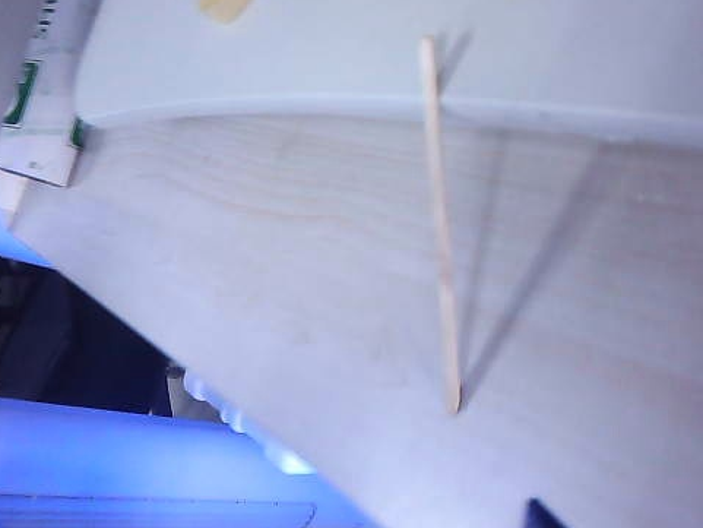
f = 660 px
Relative to the surface at (357, 397), the surface at (198, 72) is further back by 0.075 m.
Relative to the surface at (525, 369), the surface at (167, 108) is further back by 0.155 m.
Relative to the surface at (497, 439), the surface at (215, 509) is further back by 0.587 m.
The distance separating the surface at (215, 509) and the surface at (357, 397) is roughly 0.611 m.
The range from the camera to the surface at (56, 136) is 0.596 m.
